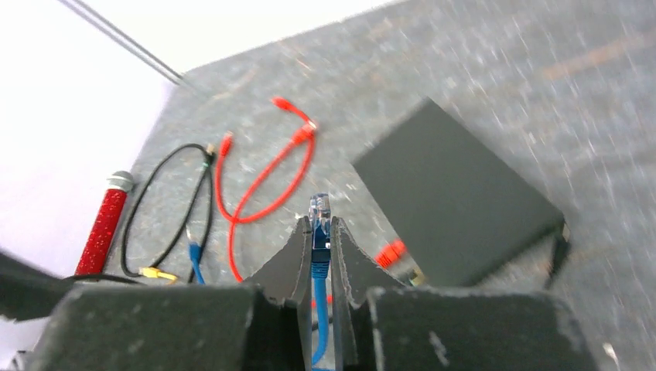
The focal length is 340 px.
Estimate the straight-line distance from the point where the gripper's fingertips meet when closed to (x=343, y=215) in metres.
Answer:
0.20

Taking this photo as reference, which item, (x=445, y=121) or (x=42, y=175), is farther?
(x=42, y=175)

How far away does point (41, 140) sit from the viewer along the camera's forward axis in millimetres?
705

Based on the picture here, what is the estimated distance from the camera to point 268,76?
58.0 centimetres

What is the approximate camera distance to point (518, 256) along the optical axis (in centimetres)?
23.7

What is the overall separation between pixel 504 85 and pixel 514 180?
11.5cm

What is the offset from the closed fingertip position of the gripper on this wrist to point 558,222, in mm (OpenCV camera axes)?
(156, 6, 70)

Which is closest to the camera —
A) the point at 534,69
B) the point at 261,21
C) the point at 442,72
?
the point at 534,69

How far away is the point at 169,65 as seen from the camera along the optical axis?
87.7 centimetres

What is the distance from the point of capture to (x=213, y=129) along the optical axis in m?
0.62

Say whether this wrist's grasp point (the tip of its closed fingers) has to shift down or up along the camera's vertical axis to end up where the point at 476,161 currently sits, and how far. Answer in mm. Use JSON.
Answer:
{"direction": "up", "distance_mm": 37}

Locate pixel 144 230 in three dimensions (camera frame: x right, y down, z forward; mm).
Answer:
(-332, 80, 605)

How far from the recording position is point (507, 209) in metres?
0.23

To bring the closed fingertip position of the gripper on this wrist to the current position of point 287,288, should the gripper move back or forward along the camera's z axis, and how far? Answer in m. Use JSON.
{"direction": "back", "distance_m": 0.076}

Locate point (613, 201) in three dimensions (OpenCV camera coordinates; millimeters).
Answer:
(193, 10, 222)

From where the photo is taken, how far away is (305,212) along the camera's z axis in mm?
385

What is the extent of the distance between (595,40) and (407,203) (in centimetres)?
20.6

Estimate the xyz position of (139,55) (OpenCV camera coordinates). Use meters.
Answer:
(-0.469, -0.330, 0.831)

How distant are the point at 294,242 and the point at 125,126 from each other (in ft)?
2.90

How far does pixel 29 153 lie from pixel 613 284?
94.7 cm

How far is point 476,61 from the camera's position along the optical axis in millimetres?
337

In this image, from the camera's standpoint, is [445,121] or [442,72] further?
[442,72]

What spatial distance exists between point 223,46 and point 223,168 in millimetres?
341

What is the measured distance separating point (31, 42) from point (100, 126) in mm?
200

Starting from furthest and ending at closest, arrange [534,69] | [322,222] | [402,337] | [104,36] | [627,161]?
[104,36]
[534,69]
[627,161]
[322,222]
[402,337]

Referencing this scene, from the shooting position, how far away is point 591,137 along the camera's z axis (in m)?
0.25
